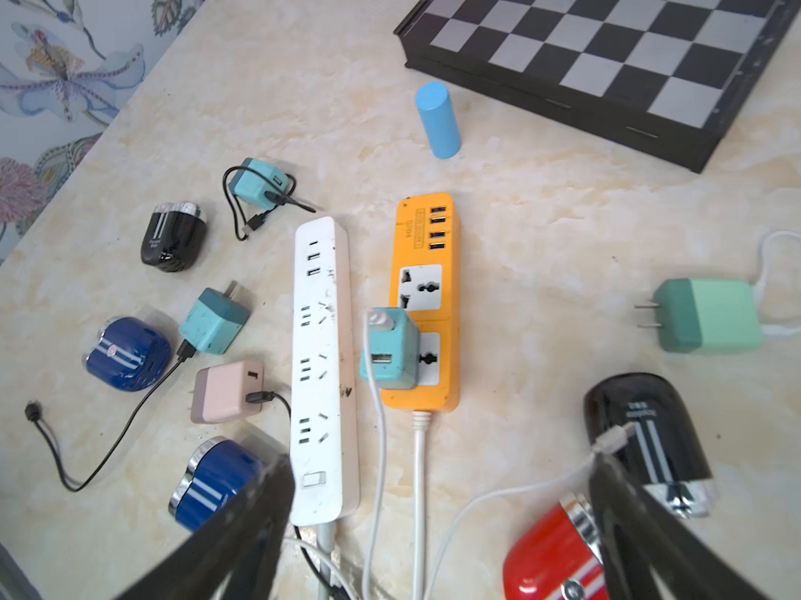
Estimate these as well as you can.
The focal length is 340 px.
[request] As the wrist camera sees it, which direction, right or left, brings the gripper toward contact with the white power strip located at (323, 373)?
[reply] left
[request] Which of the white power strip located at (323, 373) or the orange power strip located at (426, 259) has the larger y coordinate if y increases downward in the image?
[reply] the white power strip
